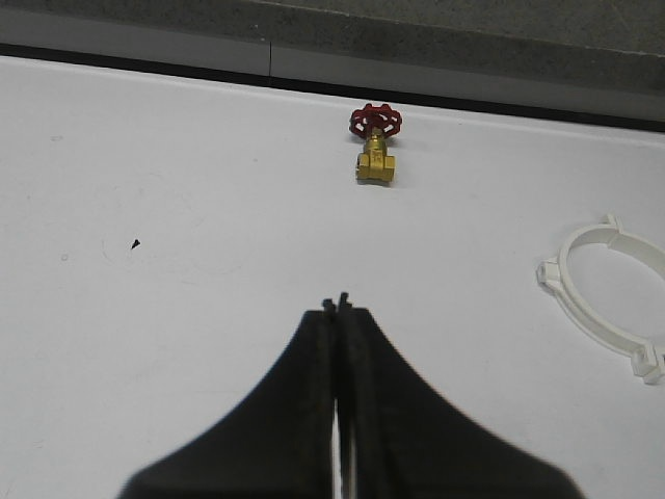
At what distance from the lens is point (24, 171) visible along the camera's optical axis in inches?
17.69

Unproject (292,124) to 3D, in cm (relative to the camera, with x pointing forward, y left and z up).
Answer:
(53.3, 4.3, 10.7)

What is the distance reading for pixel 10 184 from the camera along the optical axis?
0.438 metres

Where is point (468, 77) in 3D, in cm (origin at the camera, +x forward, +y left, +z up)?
(54.9, -14.5, 16.0)

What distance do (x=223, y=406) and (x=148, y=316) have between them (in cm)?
9.0

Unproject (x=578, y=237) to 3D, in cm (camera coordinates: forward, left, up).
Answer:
(45.6, -21.8, -1.0)

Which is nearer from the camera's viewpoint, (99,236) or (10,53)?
(99,236)

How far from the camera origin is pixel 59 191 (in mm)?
440

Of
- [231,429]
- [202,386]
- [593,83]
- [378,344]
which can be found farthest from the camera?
[593,83]

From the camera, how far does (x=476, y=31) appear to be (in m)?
0.502

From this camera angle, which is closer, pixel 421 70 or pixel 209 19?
pixel 209 19

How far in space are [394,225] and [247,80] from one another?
24.7cm

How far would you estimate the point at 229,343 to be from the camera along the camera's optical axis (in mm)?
370

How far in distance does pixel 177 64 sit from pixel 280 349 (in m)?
0.352

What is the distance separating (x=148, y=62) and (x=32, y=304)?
0.303 metres

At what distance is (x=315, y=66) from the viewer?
0.551m

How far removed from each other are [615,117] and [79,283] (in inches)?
22.67

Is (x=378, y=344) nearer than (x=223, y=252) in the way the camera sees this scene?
Yes

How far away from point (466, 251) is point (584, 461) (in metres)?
0.180

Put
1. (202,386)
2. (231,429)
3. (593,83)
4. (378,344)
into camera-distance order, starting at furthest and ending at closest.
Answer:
(593,83) → (202,386) → (378,344) → (231,429)

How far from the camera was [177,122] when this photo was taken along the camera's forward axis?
51.3 centimetres

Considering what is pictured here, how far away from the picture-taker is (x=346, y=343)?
10.5cm

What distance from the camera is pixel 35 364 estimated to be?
0.344 m
